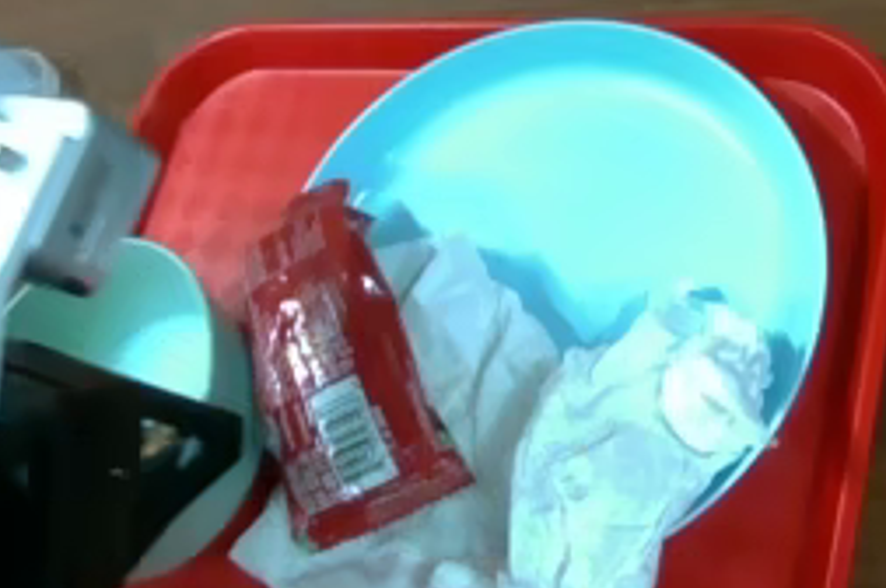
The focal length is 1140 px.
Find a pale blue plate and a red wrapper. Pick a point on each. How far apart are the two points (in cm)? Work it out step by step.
Pale blue plate: pixel (572, 145), depth ≈ 38.1 cm
Red wrapper: pixel (372, 463), depth ≈ 33.0 cm
Gap in the image plane ≈ 11.7 cm
Depth gap = 38.1 - 33.0 = 5.1 cm
Distance = sqrt(gap in the image plane^2 + depth gap^2) = sqrt(11.7^2 + 5.1^2) = 12.8 cm
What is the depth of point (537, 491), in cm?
29.5
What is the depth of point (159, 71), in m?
0.49
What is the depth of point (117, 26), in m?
0.51
